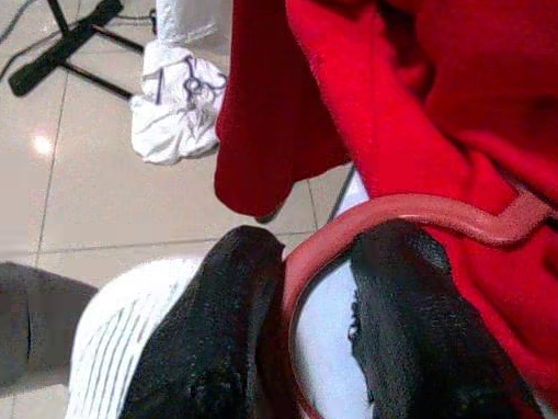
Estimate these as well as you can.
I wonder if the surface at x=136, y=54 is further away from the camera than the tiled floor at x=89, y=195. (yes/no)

Yes.

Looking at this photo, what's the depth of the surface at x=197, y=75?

1.056 m.

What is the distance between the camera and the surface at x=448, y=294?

0.070 m.

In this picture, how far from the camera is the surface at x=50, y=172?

0.944 m.

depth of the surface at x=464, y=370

0.060 m.

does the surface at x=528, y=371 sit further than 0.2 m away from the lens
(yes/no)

No.

